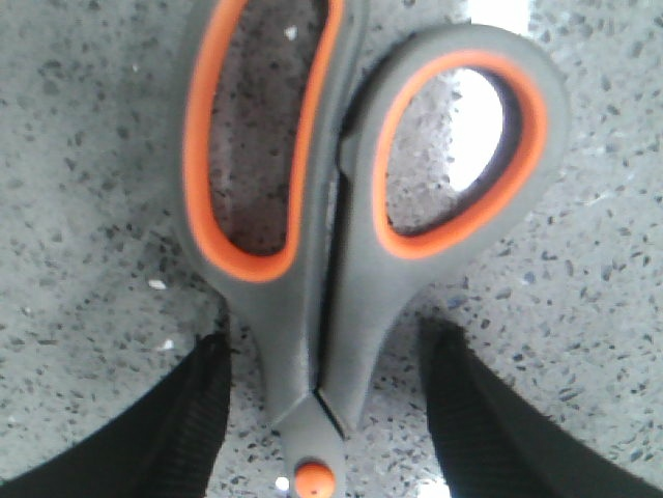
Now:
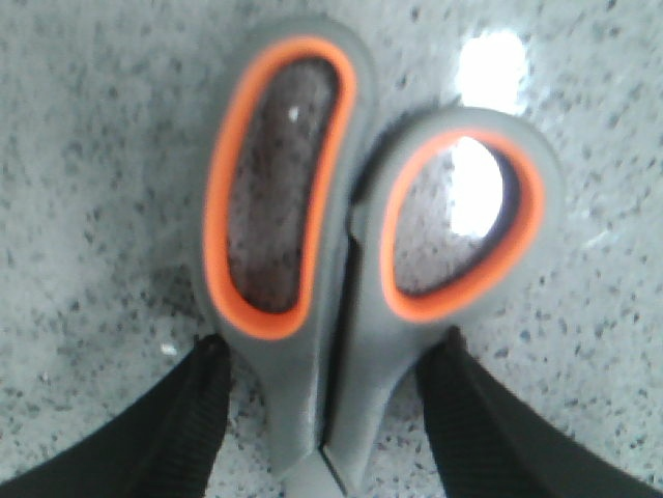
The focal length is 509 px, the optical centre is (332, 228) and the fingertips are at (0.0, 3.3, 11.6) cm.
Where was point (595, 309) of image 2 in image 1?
[604, 251]
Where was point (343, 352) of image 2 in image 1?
[335, 292]
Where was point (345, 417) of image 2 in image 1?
[339, 359]
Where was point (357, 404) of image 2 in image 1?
[351, 345]
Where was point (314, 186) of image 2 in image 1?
[301, 114]
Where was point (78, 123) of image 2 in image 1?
[56, 39]
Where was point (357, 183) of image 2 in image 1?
[348, 111]
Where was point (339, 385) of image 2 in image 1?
[332, 326]
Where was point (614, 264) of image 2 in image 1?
[628, 204]
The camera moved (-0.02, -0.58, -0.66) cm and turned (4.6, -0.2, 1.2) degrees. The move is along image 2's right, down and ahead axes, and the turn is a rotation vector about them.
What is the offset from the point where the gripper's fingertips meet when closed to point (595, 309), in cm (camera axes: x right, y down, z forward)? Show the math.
In image 1: (604, 251)
Lens distortion: small, but there's too little parallax to triangulate reliably
Depth by eye ~ 12.2 cm
Right of the camera = (x - centre x) * depth / focal length = (595 - 332) * 12.2 / 509 = 6.3 cm
Down from the camera = (y - centre y) * depth / focal length = (309 - 228) * 12.2 / 509 = 1.9 cm
Offset = (right, down, depth) - fingertips = (6.3, 1.9, 12.2) - (0.0, 3.3, 11.6) = (6.3, -1.4, 0.6) cm
Is that point where the fingertips would close? no
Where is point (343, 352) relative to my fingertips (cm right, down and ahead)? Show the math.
In image 1: (335, 292)
Lens distortion: small, but there's too little parallax to triangulate reliably
Depth by eye ~ 11.7 cm
Right of the camera = (x - centre x) * depth / focal length = (343 - 332) * 11.7 / 509 = 0.3 cm
Down from the camera = (y - centre y) * depth / focal length = (352 - 228) * 11.7 / 509 = 2.9 cm
Offset = (right, down, depth) - fingertips = (0.3, 2.9, 11.7) - (0.0, 3.3, 11.6) = (0.3, -0.4, 0.1) cm
Is that point where the fingertips would close? yes
